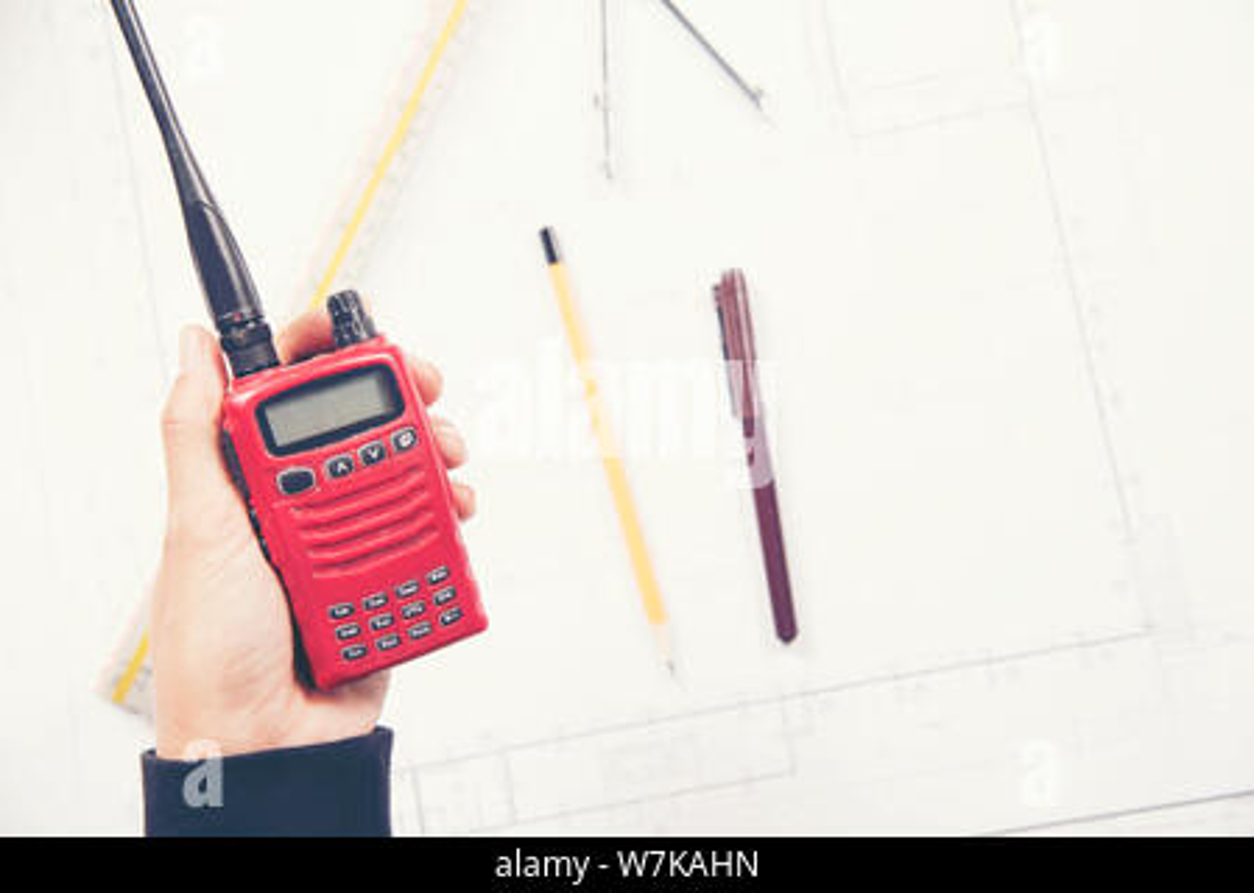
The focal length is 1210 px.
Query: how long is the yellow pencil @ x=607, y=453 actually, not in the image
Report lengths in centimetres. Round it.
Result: 18 cm
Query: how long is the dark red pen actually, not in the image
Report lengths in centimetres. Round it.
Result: 15 cm
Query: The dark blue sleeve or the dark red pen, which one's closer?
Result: The dark blue sleeve
